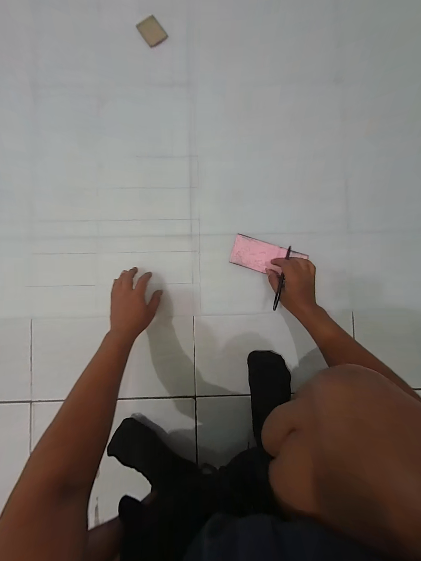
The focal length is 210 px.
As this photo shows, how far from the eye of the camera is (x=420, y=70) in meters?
0.378

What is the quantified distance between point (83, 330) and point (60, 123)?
1.829 feet

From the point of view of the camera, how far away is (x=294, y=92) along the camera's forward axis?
23.33 inches

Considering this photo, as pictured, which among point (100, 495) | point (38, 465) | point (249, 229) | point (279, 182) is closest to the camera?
point (38, 465)

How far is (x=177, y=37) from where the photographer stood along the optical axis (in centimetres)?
54.8

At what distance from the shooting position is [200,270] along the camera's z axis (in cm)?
51.9

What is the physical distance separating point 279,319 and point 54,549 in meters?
0.483

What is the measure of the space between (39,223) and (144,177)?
289mm

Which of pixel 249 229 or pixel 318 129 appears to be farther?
pixel 249 229

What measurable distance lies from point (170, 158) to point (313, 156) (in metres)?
0.404

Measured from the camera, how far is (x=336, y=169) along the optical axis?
0.546 m

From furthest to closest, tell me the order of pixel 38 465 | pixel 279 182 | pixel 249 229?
pixel 249 229
pixel 279 182
pixel 38 465

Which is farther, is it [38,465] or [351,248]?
[351,248]

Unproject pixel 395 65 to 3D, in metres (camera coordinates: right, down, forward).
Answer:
(0.370, -0.432, 0.416)

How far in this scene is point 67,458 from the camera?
0.827 feet

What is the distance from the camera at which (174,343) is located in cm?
52.1

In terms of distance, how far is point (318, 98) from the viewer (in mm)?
557

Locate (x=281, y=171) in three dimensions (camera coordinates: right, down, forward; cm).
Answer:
(23.0, -35.4, 67.7)

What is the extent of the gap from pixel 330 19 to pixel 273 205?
1.400 ft

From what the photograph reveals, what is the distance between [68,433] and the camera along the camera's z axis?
0.886 feet

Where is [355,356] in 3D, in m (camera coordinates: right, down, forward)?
(0.266, 0.140, 0.380)

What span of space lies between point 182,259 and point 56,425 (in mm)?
378

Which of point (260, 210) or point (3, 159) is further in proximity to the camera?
point (260, 210)
